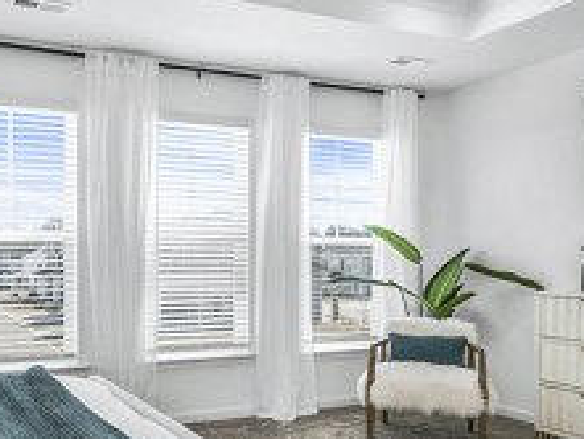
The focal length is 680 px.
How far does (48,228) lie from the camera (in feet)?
13.3

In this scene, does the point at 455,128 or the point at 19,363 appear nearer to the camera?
the point at 19,363

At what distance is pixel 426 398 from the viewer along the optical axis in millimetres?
3986

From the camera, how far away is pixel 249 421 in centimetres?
451

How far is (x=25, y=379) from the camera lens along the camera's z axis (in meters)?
2.42

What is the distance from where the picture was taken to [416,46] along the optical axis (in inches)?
173

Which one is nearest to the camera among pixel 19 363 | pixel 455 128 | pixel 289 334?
pixel 19 363

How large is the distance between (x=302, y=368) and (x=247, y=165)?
1476 mm

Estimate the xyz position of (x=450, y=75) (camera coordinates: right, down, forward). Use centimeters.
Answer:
(106, -100, 515)

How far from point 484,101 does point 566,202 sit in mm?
1031

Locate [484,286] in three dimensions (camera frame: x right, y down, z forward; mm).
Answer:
(1372, 522, 5305)

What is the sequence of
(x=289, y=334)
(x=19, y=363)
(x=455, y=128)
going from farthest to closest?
1. (x=455, y=128)
2. (x=289, y=334)
3. (x=19, y=363)

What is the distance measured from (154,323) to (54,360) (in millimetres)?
666

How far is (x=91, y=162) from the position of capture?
160 inches

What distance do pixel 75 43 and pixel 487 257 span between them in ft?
10.7

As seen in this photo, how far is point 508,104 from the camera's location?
5.19 m

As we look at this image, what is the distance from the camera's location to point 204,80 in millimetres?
4651

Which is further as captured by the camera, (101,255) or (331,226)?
(331,226)

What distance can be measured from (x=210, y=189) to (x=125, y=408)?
255 centimetres

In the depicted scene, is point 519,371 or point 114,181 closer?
point 114,181

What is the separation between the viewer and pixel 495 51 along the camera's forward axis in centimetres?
462

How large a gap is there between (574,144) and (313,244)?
179 cm

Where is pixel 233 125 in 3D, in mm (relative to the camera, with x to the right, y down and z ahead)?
(-437, -633, 4747)
